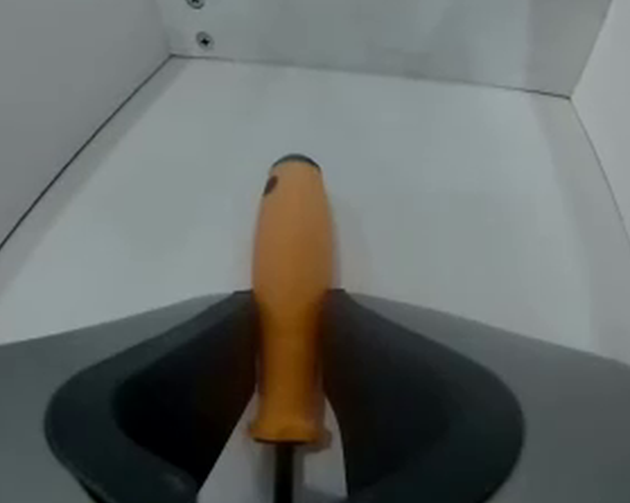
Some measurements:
the screwdriver seen at [290, 224] camera range (mm) ... 122
the surface at [346, 102] or the surface at [529, 242] in front ... surface at [529, 242]
distance from camera to the surface at [353, 154] (mm) ... 161
camera range to the surface at [64, 86] (mm) ... 142
